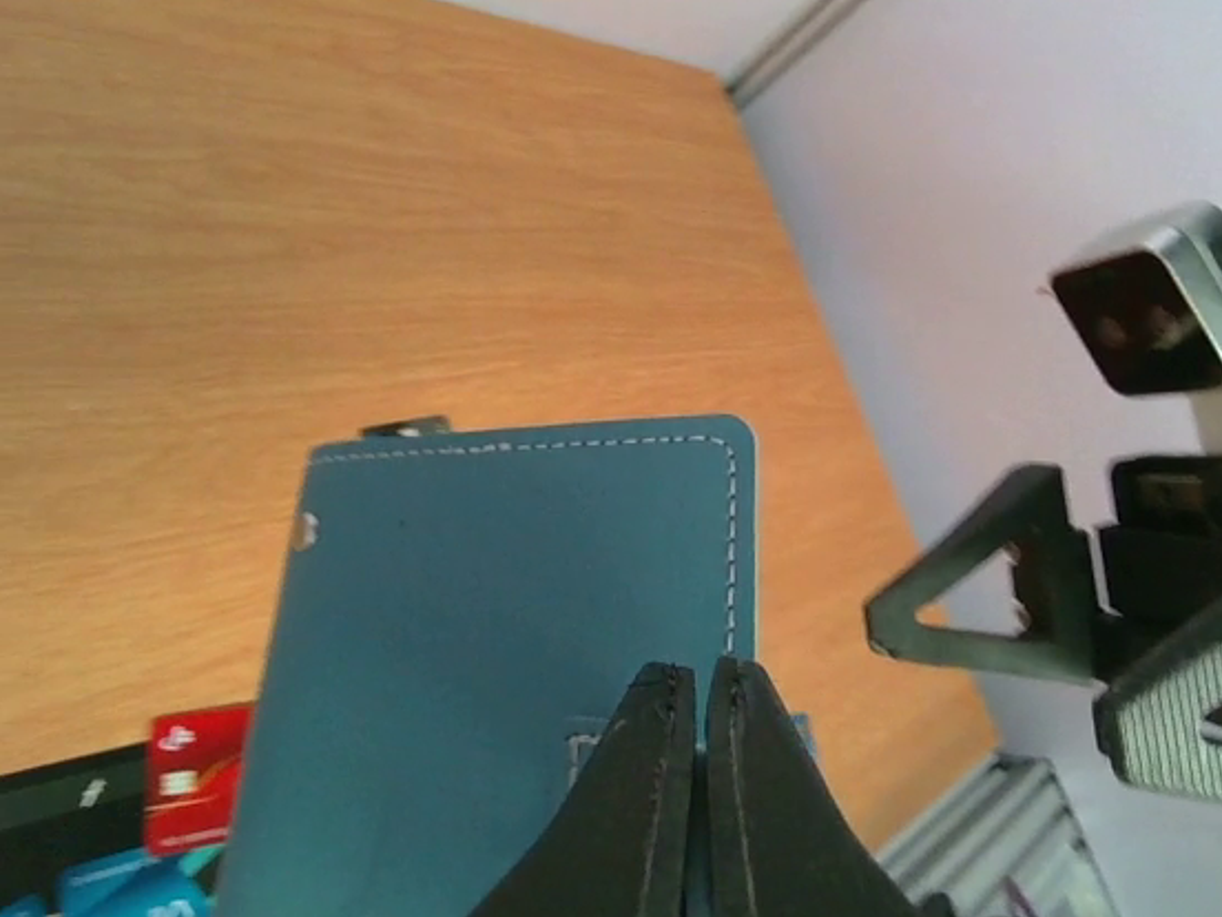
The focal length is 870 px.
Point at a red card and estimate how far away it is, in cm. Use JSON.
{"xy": [198, 747], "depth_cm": 36.8}
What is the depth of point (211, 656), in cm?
38.8
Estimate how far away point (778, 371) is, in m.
0.756
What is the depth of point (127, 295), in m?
0.427
